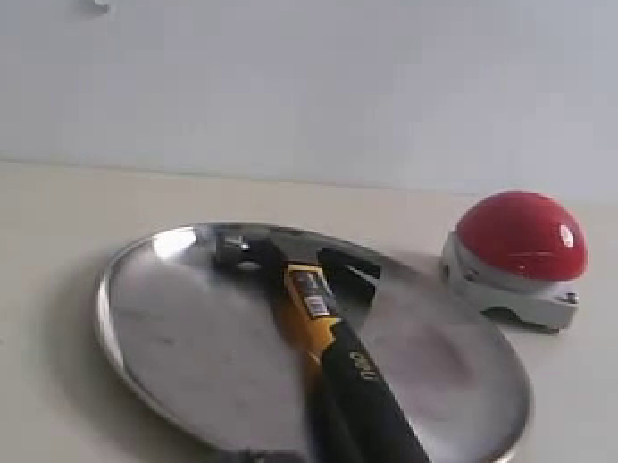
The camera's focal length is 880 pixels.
Input: The red button @ (518, 231) less wide than 20 centimetres? True or false?
Output: true
